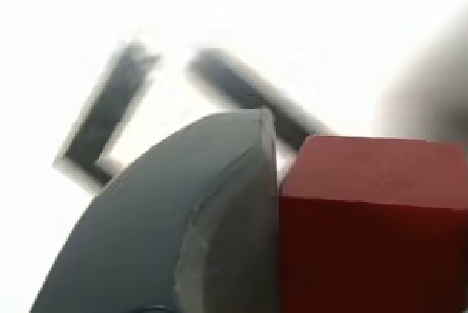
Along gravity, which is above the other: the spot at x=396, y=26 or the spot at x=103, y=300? spot at x=103, y=300
